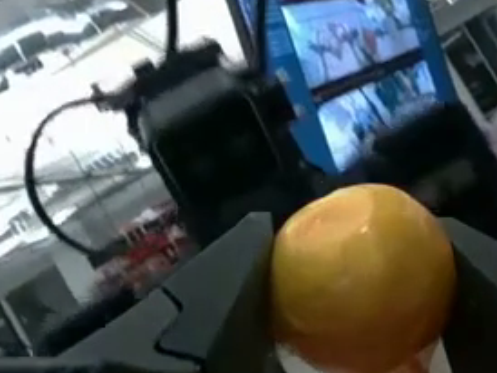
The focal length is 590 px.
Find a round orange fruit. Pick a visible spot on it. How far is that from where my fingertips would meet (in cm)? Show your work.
Where the fingertips would meet: pixel (353, 240), depth ≈ 11.0 cm
Round orange fruit: pixel (363, 281), depth ≈ 8.5 cm
Ahead = object depth - fingertip depth = 8.5 - 11.0 = -2.5 cm
Right of the fingertips ≈ -0.1 cm
Down from the fingertips ≈ 0.2 cm
Total distance = √(ahead² + right² + down²) = √((-2.5)² + (-0.1)² + 0.2²) = 2.5 cm
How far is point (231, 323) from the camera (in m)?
0.068
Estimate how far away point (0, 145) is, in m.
4.291
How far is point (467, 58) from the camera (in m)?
4.678
